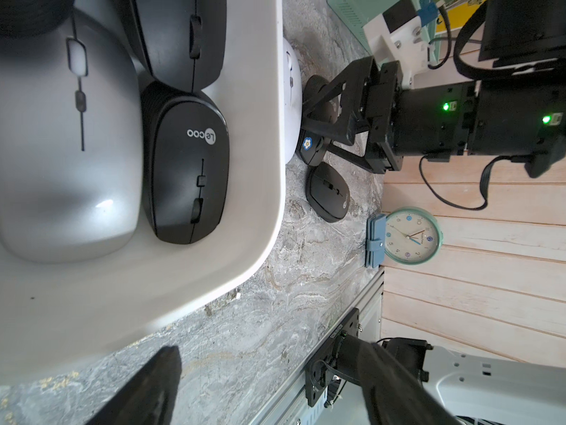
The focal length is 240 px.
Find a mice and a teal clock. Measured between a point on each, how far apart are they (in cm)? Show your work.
Mice: at (175, 31), depth ≈ 11.4 cm
Teal clock: at (413, 242), depth ≈ 53.6 cm
Offset in the image plane ≈ 39.5 cm
Depth offset = 53.6 - 11.4 = 42.2 cm
Total distance = sqrt(offset in the image plane^2 + depth offset^2) = sqrt(39.5^2 + 42.2^2) = 57.8 cm
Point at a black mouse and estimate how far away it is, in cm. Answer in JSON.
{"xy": [326, 185], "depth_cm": 30.1}
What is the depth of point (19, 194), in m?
0.092
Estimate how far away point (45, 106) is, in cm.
9.5
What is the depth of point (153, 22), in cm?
10.7
